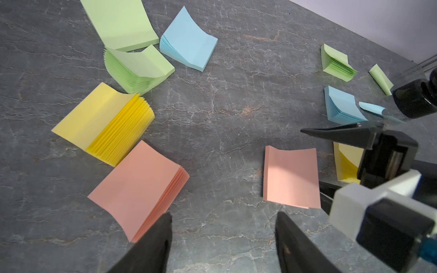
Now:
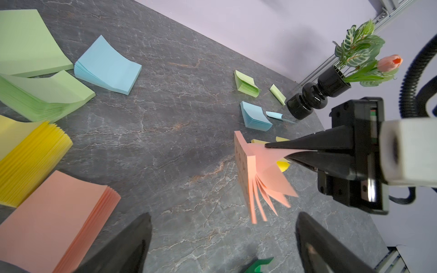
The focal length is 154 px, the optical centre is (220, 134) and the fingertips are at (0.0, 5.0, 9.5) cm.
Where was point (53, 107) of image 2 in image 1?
[142, 80]
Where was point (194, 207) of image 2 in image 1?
[256, 204]
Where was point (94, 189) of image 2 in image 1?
[170, 164]
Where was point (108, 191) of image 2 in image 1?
[181, 170]
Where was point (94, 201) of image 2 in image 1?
[171, 176]
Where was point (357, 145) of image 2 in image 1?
out of view
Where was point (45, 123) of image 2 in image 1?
[137, 95]
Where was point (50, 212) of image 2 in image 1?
[136, 178]
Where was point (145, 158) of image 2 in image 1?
[213, 141]
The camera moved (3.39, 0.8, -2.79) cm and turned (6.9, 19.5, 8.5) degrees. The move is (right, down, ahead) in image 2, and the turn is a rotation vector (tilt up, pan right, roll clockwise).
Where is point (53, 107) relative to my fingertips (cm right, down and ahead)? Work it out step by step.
Match in image 1: (142, 80)
Lens distortion: small
Without the rotation = (142, 80) rotated by (-6.9, -19.5, -8.5) degrees = (55, 107)
Disparity in x = 55 - 53 = 2 px, too small to triangulate
Depth by eye ~ 18.7 cm
Right of the camera ~ -20.4 cm
Down from the camera ~ -3.1 cm
From the fingertips = (right, down, depth) - fingertips = (-20.4, -3.1, 18.7) - (0.0, 5.0, 9.5) = (-20.4, -8.1, 9.2) cm
Between the fingers? no
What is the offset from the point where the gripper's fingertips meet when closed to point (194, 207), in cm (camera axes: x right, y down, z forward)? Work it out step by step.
Match in image 1: (256, 204)
Lens distortion: small
Without the rotation = (256, 204) rotated by (-6.9, -19.5, -8.5) degrees = (215, 223)
Disparity in x = 215 - 194 = 21 px
Pixels from centre = 215 - 220 = -5 px
Depth = (focal length * move right - pixels from centre * move ahead) / disparity = (154 * 3.39 - (-5) * (-2.79)) / 21 = (522.06 - 13.95) / 21 = 508.11 / 21 = 24.2 cm
Right of the camera ~ -4.0 cm
Down from the camera ~ 10.8 cm
From the fingertips = (right, down, depth) - fingertips = (-4.0, 10.8, 24.2) - (0.0, 5.0, 9.5) = (-4.0, 5.8, 14.7) cm
Between the fingers? no
